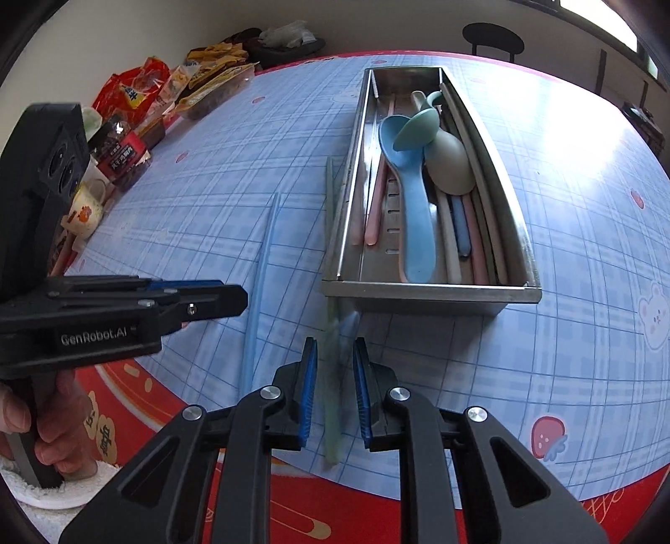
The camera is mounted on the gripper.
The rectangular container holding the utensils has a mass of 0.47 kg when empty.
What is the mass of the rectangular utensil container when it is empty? 0.47 kg
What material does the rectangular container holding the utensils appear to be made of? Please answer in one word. Metal
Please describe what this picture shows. Black gripper jaws are positioned over a table with a blue plaid covering, on which a box of spoons and chopsticks rests beside two loose chopsticks, with assorted food packages to the left and a hand holding another gripper.
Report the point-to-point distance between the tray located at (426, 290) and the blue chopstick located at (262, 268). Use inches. ~4.5 in.
